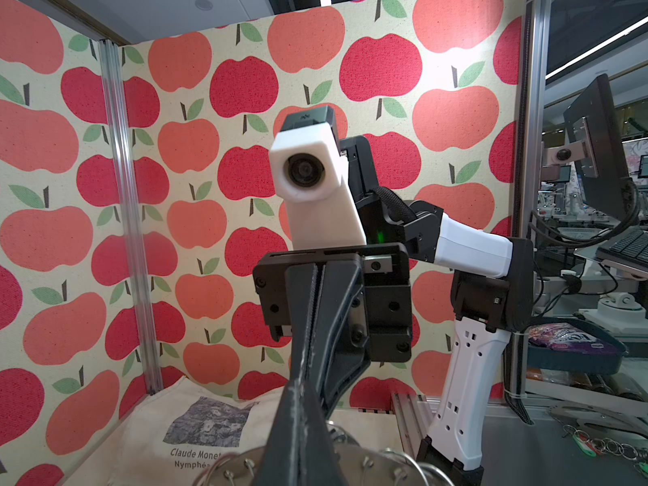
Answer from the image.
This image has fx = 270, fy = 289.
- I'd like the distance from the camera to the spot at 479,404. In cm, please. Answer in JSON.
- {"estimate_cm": 43.4}
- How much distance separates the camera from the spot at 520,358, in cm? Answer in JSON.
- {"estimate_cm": 71.6}
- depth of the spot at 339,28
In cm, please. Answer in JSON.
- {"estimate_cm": 64.2}
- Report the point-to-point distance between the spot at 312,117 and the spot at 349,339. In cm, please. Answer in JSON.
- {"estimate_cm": 12.3}
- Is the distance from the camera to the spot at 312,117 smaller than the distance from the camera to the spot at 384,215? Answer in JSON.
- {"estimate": true}
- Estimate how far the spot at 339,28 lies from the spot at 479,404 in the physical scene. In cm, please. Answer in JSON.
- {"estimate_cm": 75.7}
